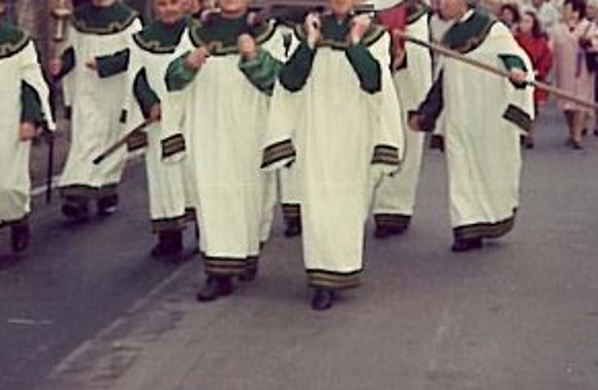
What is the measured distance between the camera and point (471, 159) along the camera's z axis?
10.7m

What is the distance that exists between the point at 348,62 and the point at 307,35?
263 millimetres

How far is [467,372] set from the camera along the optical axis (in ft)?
23.6

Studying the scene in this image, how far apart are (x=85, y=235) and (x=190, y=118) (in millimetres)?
2211

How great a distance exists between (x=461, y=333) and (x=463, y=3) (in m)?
3.96

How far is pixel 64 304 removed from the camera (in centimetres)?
882

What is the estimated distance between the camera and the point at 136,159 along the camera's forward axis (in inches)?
621

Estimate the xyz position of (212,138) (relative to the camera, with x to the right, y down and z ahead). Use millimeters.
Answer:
(-469, -307, 9190)

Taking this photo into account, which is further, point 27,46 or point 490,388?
point 27,46

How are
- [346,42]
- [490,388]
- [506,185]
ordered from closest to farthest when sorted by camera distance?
[490,388]
[346,42]
[506,185]

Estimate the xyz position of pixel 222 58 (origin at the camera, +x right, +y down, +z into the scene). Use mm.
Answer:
(-417, -749, 9246)

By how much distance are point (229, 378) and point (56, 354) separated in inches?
38.6

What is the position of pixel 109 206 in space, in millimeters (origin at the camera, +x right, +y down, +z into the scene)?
(-1371, 81, 12274)

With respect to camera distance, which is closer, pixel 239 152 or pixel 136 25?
pixel 239 152

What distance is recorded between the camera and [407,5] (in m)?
11.8

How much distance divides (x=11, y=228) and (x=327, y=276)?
8.95 feet

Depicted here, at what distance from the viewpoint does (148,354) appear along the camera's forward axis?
7.61 meters

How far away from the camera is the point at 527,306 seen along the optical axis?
8.71 meters

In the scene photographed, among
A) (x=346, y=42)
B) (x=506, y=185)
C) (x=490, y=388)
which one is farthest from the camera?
(x=506, y=185)

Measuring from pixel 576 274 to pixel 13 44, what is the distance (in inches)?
143

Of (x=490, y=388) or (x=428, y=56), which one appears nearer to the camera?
(x=490, y=388)

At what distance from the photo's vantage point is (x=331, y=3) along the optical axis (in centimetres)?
906

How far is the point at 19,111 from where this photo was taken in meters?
10.3
